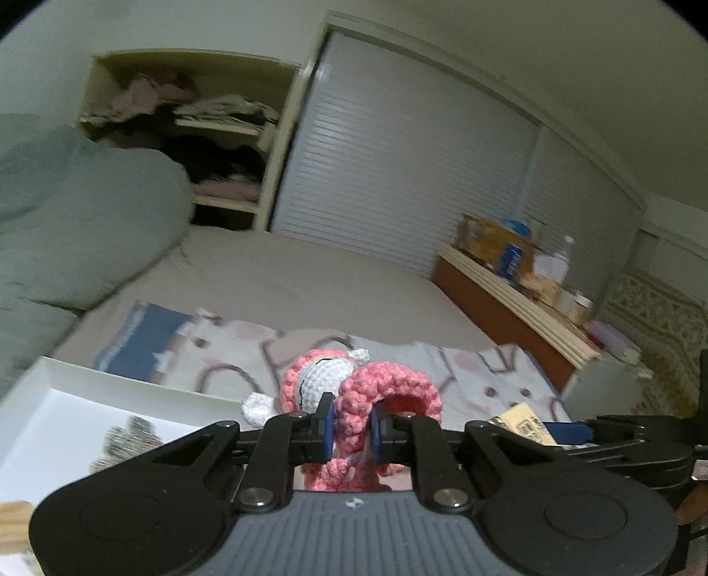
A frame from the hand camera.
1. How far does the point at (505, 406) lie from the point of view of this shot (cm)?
53.2 centimeters.
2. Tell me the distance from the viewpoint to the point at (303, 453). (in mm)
Close to 98 millimeters.
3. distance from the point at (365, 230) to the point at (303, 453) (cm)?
roughly 110.2 centimeters
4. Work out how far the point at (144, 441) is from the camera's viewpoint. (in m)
Depth: 0.254 meters.
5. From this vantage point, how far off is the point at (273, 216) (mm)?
The camera is 1058 millimeters from the point at (273, 216).
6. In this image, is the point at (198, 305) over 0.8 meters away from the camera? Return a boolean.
false
